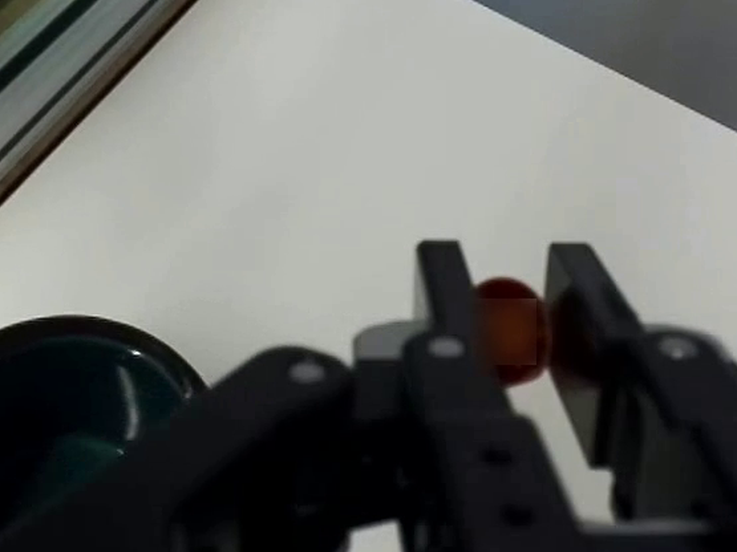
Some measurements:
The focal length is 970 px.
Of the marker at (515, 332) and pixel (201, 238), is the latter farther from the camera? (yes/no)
yes
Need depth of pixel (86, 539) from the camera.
9.3cm
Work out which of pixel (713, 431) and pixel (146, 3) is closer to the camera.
pixel (713, 431)
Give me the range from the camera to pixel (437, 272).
15.4cm
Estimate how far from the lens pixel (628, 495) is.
13.7cm
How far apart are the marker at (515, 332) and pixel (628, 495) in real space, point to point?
3.8cm
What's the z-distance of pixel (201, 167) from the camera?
49.9cm
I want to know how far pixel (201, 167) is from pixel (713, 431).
41.9cm
